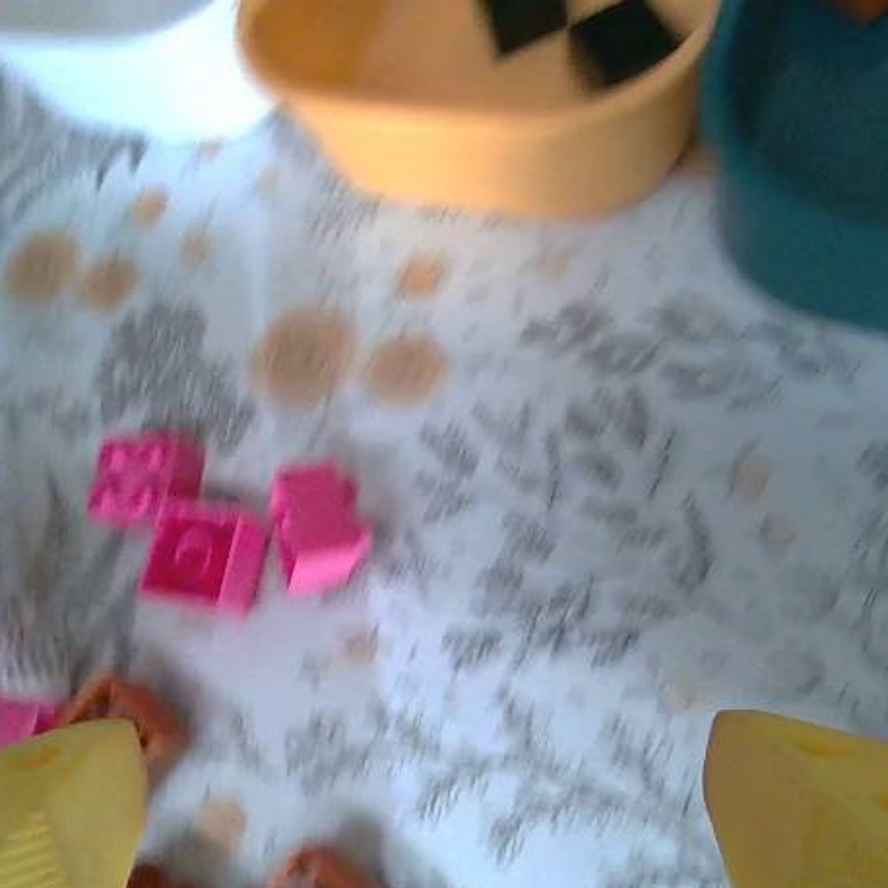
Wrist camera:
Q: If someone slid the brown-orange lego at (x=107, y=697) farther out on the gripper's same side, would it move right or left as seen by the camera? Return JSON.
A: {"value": "left"}
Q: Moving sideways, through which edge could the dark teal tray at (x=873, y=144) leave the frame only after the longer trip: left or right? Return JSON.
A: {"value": "left"}
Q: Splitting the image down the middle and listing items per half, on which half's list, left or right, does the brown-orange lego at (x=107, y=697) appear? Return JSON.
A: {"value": "left"}
